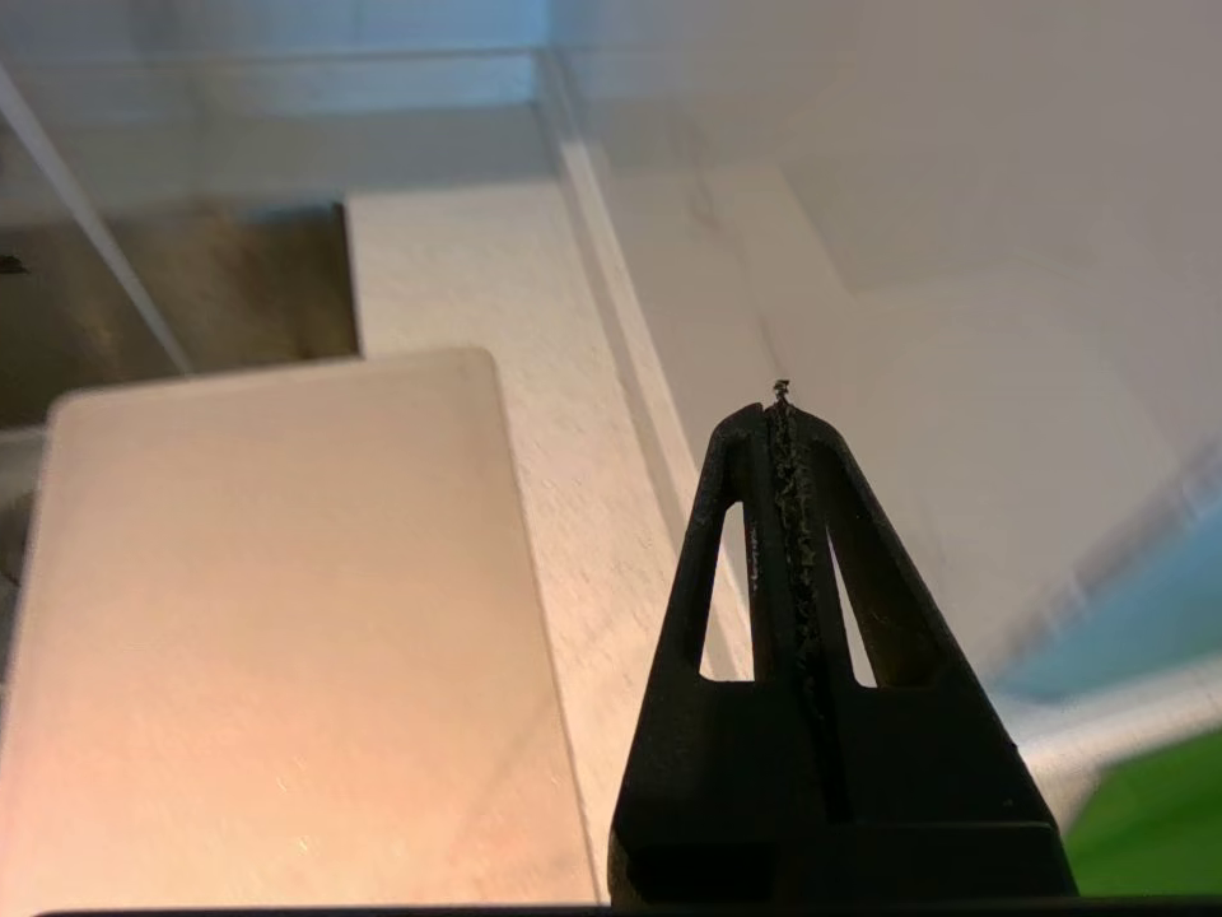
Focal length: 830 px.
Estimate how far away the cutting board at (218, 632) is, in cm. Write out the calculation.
Real size ~ 24.6 cm
Opposite edges: (16, 638), (542, 624)
Size in pixels = sqrt((542 - 16)**2 + (638 - 624)**2) = 526 px
Depth = focal length * real size / size in pixels = 830 * 24.6 / 526 = 38.8 cm
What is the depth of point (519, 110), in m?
0.706
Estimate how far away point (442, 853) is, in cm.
35.0
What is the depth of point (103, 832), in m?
0.340
